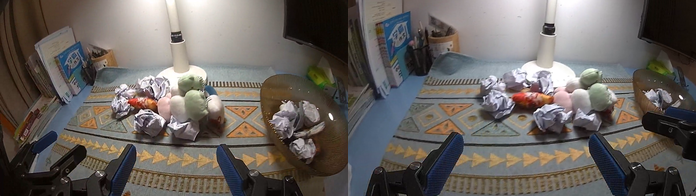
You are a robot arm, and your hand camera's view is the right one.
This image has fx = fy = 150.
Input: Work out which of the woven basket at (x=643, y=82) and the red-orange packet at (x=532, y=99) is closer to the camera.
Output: the red-orange packet
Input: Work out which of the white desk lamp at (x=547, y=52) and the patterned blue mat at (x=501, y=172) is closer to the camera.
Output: the patterned blue mat
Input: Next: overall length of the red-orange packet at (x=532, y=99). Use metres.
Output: 0.079 metres
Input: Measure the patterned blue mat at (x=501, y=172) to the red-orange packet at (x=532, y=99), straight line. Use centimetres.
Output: 14.9 centimetres
